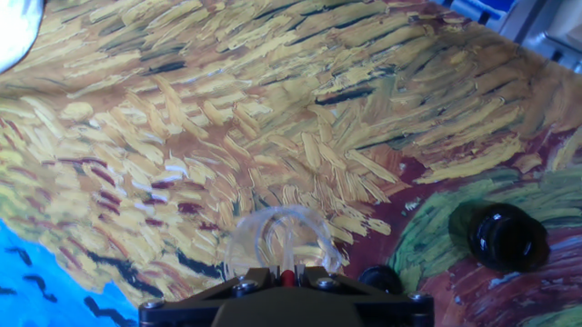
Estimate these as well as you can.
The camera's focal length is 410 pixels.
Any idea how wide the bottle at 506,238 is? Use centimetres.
Approximately 5.8 cm.
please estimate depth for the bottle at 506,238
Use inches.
Estimated at 12.2 in.
